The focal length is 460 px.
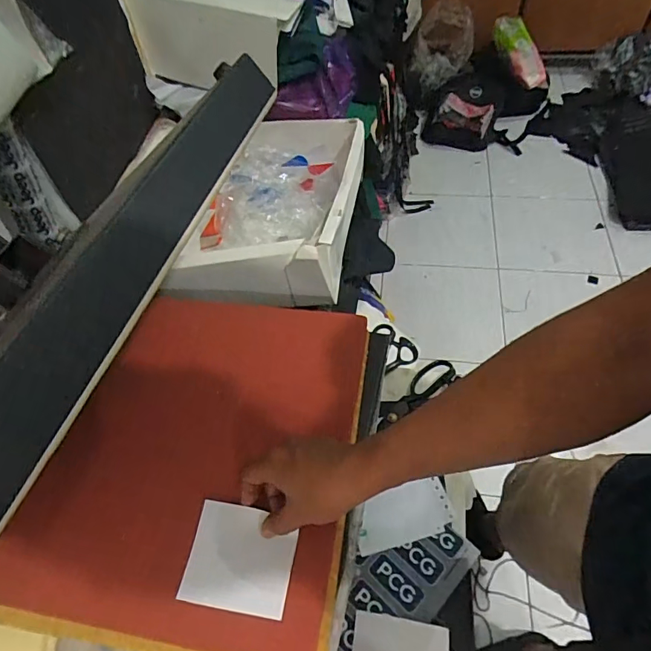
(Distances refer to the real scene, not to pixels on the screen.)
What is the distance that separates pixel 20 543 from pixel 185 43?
884 millimetres

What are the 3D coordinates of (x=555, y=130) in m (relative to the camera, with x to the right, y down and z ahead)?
(1.023, -0.867, 2.062)

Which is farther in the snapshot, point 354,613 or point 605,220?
point 605,220

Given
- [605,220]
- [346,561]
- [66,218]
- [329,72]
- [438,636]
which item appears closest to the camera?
[346,561]

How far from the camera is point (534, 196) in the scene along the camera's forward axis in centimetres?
182.5

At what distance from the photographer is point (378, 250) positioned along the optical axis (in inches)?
37.45

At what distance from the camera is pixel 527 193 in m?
1.83

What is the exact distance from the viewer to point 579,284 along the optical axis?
153.8 cm

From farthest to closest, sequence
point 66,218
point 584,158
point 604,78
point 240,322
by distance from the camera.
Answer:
point 604,78 > point 584,158 > point 66,218 > point 240,322

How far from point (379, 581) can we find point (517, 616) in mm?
689

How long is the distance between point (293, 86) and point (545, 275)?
111.2 centimetres

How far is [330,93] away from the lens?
0.99 meters

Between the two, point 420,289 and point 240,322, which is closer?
point 240,322

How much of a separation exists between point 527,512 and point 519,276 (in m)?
1.09

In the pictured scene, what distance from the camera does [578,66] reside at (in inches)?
85.26

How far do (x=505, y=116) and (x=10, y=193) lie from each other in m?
2.01

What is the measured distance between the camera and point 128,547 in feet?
1.53

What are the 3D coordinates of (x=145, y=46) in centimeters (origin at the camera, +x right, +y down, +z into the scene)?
(-34.9, -54.2, 89.5)

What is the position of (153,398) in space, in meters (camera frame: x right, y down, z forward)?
(-0.206, 0.088, 0.550)

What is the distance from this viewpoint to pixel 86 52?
801mm

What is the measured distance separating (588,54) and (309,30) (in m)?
1.87

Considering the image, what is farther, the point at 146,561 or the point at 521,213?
the point at 521,213

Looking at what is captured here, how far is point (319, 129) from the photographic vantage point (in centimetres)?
91.7
